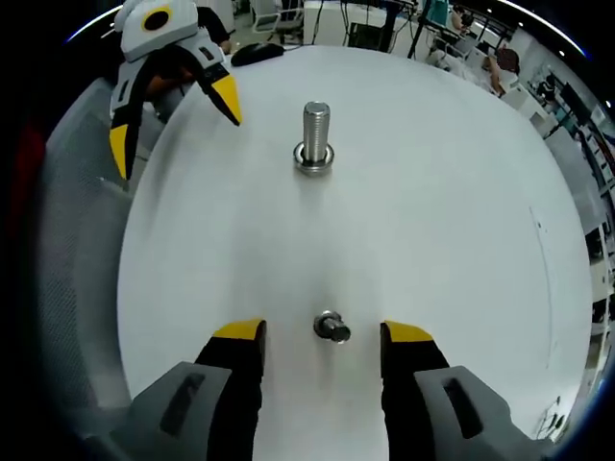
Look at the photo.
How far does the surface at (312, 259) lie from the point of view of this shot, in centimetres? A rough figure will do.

around 16 centimeters

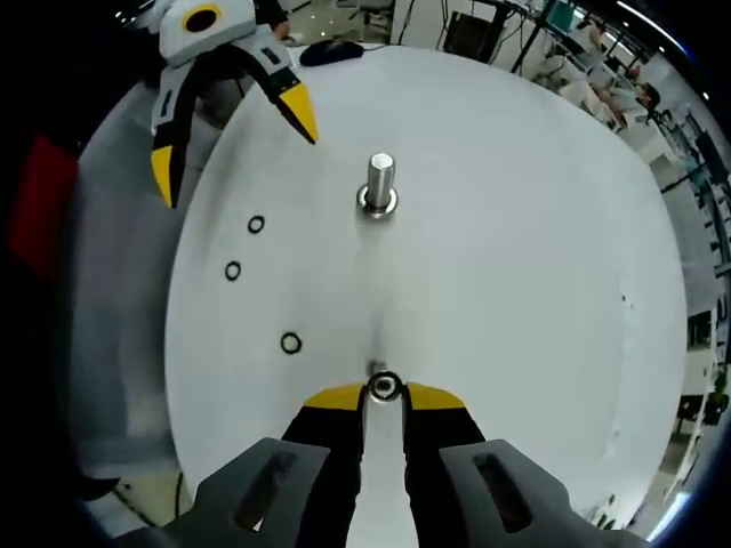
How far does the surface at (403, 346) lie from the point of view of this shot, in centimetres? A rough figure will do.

around 19 centimeters

